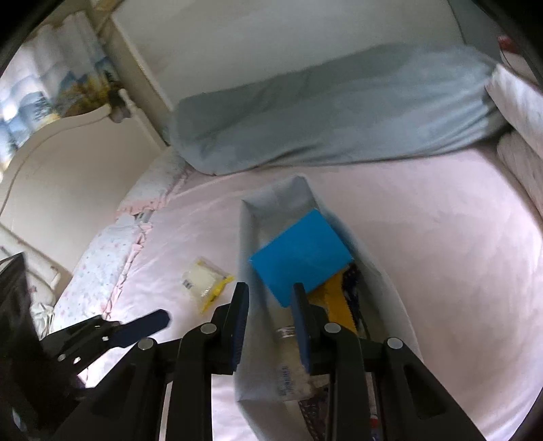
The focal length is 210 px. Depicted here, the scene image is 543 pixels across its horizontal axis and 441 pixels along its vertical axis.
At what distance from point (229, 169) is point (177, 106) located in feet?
1.429

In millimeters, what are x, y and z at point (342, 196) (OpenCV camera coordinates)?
(135, -72, 348)

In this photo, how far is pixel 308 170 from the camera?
455mm

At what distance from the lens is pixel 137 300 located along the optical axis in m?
0.420

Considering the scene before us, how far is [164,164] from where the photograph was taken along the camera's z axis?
2.734 ft

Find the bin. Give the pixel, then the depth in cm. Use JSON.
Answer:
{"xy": [248, 237], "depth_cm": 23.1}

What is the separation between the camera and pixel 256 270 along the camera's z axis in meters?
0.169

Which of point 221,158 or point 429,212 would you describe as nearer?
point 429,212

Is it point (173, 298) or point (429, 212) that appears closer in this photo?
point (429, 212)

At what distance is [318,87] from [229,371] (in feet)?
1.822

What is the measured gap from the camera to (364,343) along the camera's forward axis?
6.6 centimetres

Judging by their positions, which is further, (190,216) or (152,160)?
(152,160)

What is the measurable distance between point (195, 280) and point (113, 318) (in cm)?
34.7

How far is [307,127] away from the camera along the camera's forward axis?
1.331 ft

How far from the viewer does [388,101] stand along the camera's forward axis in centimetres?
28.3

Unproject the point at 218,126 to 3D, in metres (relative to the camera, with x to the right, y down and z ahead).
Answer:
(-0.163, -0.371, 0.606)

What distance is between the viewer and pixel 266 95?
58.3 cm

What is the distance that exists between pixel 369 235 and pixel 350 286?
0.448ft

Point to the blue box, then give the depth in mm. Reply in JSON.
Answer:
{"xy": [302, 256], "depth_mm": 157}
